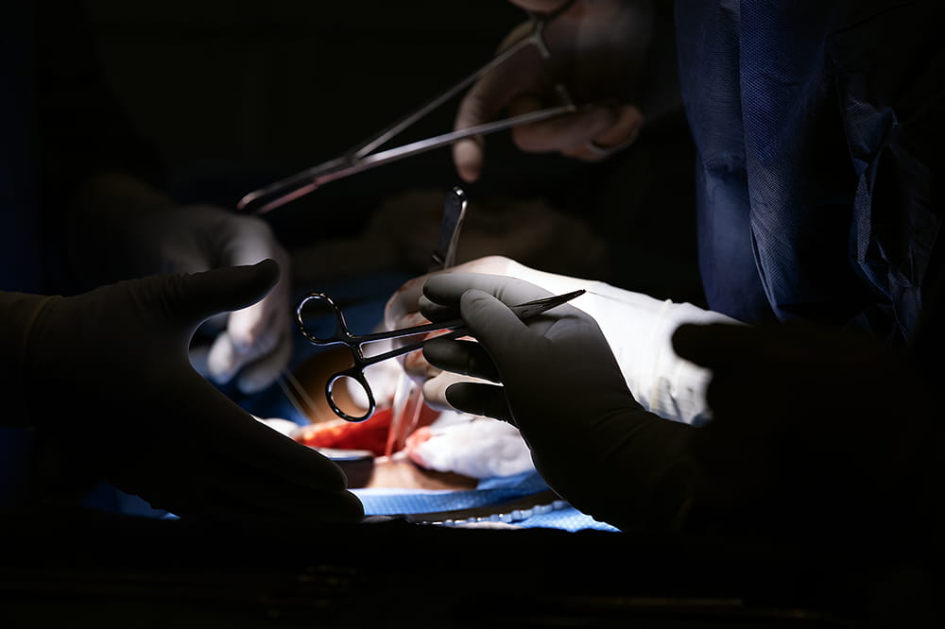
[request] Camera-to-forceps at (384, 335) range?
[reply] 50.3 cm
